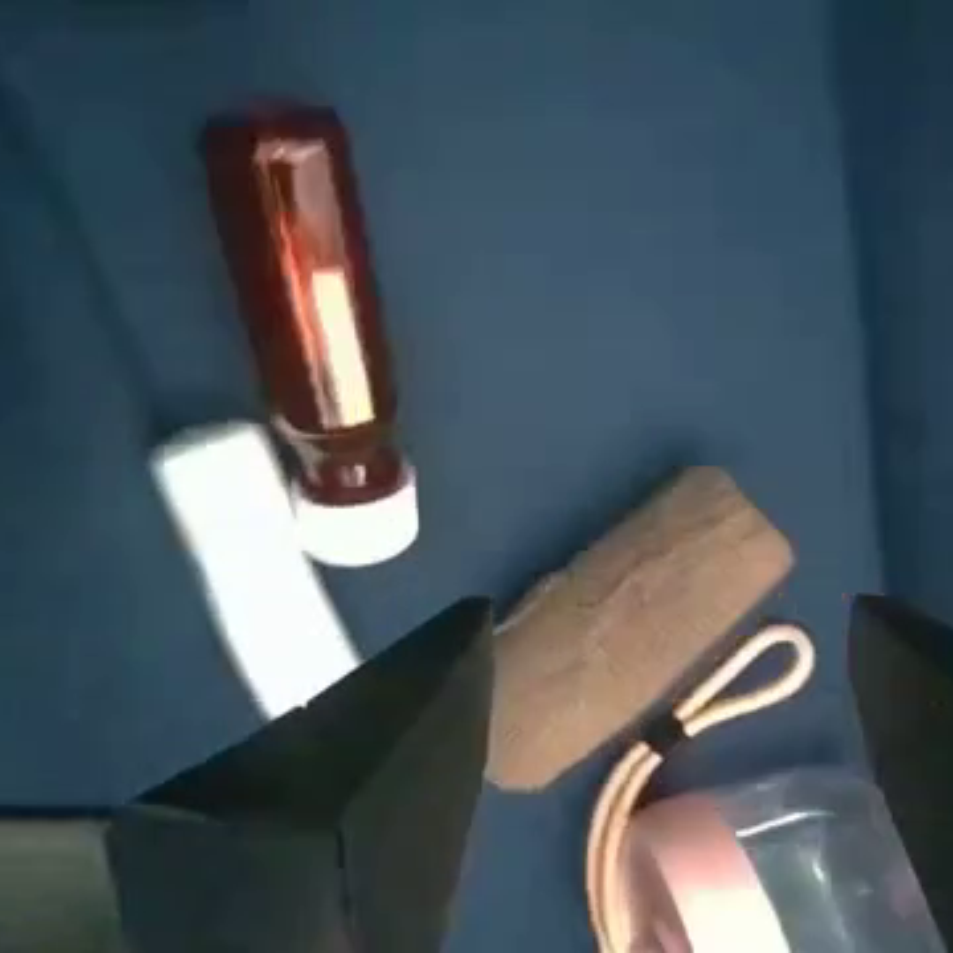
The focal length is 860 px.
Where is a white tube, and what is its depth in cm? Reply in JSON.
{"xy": [247, 567], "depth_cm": 20.8}
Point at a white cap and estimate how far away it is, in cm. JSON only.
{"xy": [358, 522], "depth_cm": 21.0}
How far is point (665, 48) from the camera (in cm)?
21.8
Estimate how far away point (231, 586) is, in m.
0.209
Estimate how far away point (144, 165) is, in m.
0.199
